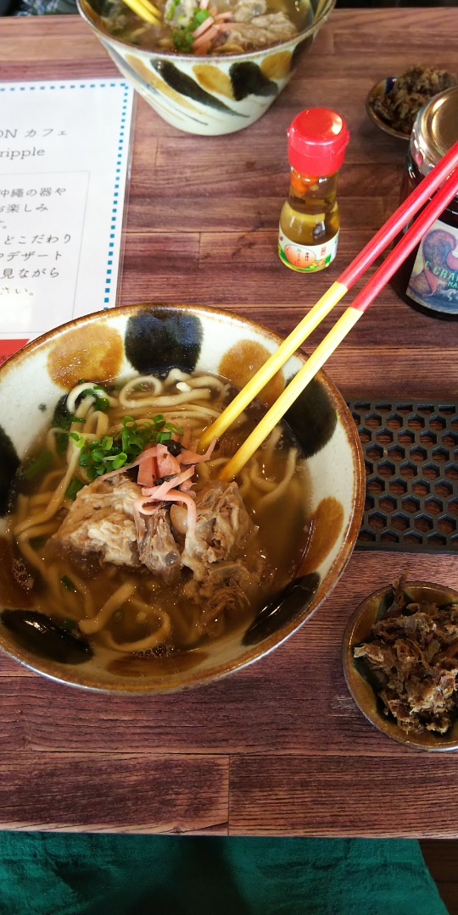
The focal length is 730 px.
the small condiment bottle at <311, 191> span - 4.0 in.
sensor-to-small condiment bottle at <311, 191> distance - 17.3 in.
the red bottle cap grip opening - 1.4 in.
